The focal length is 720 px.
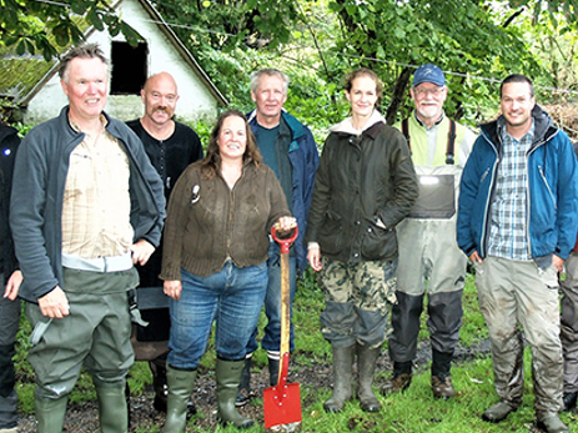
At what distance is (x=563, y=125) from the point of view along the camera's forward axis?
17.9 metres

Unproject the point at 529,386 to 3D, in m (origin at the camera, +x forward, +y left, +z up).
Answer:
(5.10, -1.74, -1.23)

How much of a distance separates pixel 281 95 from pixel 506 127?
4.60ft

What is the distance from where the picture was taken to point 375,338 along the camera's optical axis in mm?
4554

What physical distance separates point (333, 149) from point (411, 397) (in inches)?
68.3

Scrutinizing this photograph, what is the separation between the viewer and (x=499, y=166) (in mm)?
4266

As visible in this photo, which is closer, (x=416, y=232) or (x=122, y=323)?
(x=122, y=323)

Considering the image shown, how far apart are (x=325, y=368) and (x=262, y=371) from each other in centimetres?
54

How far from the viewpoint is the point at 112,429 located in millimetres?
3887

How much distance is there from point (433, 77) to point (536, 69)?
17.3 feet

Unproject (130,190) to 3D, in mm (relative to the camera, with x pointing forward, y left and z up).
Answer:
(3800, 791, 136)

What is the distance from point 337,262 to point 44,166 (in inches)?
72.1

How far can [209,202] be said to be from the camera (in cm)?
405

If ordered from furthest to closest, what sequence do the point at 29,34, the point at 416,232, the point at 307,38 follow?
1. the point at 307,38
2. the point at 29,34
3. the point at 416,232

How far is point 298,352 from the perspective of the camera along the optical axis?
617cm

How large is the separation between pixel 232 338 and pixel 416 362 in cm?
225

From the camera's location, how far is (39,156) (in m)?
3.47

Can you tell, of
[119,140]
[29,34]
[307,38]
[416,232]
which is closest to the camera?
[119,140]

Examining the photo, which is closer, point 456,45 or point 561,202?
point 561,202

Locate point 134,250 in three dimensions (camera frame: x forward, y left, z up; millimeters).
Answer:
(3815, 773, -168)

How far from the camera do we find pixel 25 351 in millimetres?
6162

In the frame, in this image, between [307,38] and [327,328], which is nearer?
[327,328]

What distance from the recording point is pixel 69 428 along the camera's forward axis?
15.0ft
